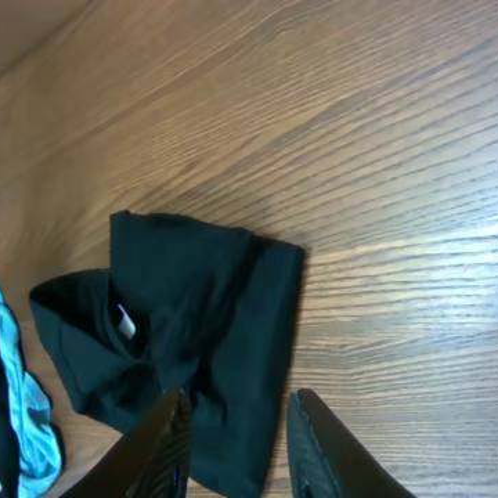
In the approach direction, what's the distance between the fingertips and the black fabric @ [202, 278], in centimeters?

About 27.5 centimeters, forward only.

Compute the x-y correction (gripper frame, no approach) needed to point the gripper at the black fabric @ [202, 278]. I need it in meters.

Move 0.032 meters left and 0.118 meters down.

